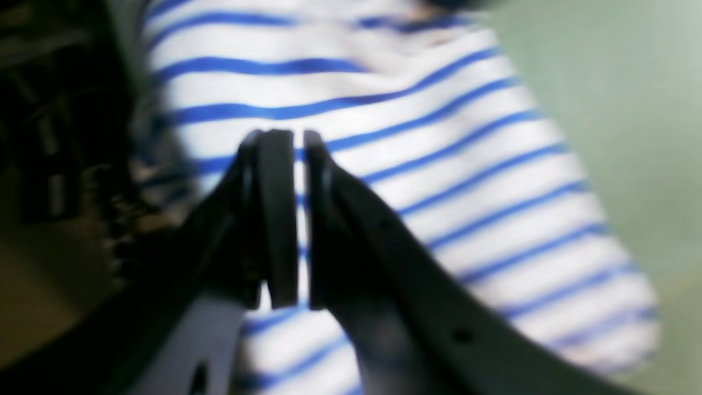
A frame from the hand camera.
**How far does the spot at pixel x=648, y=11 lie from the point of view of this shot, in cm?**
The camera is 30.3 cm from the spot at pixel x=648, y=11.

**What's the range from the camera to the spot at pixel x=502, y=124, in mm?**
Looks like 256 mm.

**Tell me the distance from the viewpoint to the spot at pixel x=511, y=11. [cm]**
The depth is 27.6 cm.

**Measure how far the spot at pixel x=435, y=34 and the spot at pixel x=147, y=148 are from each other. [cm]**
17.8 cm or so.

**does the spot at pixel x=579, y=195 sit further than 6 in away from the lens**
yes

